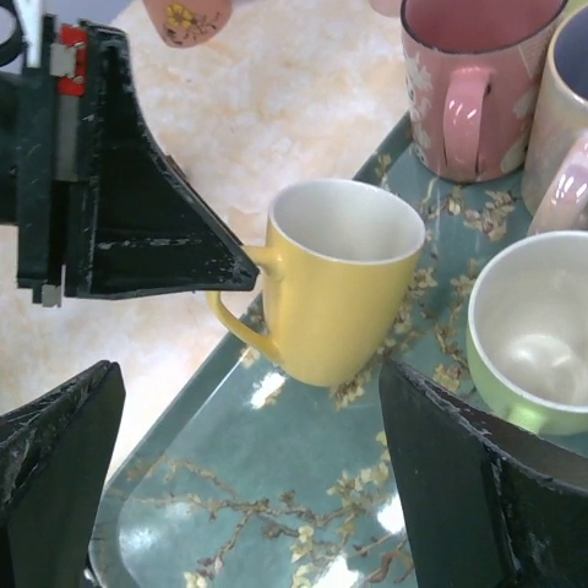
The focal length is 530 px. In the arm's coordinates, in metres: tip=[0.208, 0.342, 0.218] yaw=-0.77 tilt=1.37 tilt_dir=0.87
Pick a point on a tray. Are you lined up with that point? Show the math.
Tray: at (251, 496)
Where the gripper would land if lowered straight down: (354, 481)
Gap right in the picture ≈ -0.065 m
Gap up in the picture ≈ -0.006 m
Picture right, in the arm's axes = (cos(yaw), sin(yaw)) = (cos(-0.77), sin(-0.77)) = (0.718, -0.696)
Picture up, in the arm's axes = (-sin(yaw), cos(yaw)) = (0.696, 0.718)
Move = gap right * picture right + gap up * picture up = -0.065 * (0.718, -0.696) + (-0.006) * (0.696, 0.718) = (-0.051, 0.041) m
New position = tip + move = (0.208, 0.342) + (-0.051, 0.041) = (0.157, 0.383) m
Length of the move = sqrt((-0.051)^2 + 0.041^2) = 0.065 m
Lined up (within 0.02 m)? 0.065 >= 0.02, so no
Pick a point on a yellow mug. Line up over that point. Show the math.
Yellow mug: at (335, 276)
Where the gripper would land if lowered straight down: (354, 481)
Gap right in the picture ≈ 0.013 m (measured parallel to the ground, though from here the point appears left of the landing spot)
Gap up in the picture ≈ 0.073 m
Picture right, in the arm's axes = (cos(yaw), sin(yaw)) = (cos(-0.77), sin(-0.77)) = (0.718, -0.696)
Picture up, in the arm's axes = (-sin(yaw), cos(yaw)) = (0.696, 0.718)
Move = gap right * picture right + gap up * picture up = 0.013 * (0.718, -0.696) + 0.073 * (0.696, 0.718) = (0.060, 0.043) m
New position = tip + move = (0.208, 0.342) + (0.060, 0.043) = (0.268, 0.385) m
Length of the move = sqrt(0.060^2 + 0.043^2) = 0.074 m
Lined up before the move (within 0.02 m)? 0.074 >= 0.02, so no
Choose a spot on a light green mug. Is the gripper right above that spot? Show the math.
Light green mug: at (576, 311)
Where the gripper would land if lowered straight down: (354, 481)
Gap right in the picture ≈ 0.130 m
Gap up in the picture ≈ 0.073 m
Picture right, in the arm's axes = (cos(yaw), sin(yaw)) = (cos(-0.77), sin(-0.77)) = (0.718, -0.696)
Picture up, in the arm's axes = (-sin(yaw), cos(yaw)) = (0.696, 0.718)
Move = gap right * picture right + gap up * picture up = 0.130 * (0.718, -0.696) + 0.073 * (0.696, 0.718) = (0.144, -0.038) m
New position = tip + move = (0.208, 0.342) + (0.144, -0.038) = (0.352, 0.304) m
Length of the move = sqrt(0.144^2 + (-0.038)^2) = 0.149 m
Lined up (within 0.02 m)? 0.149 >= 0.02, so no
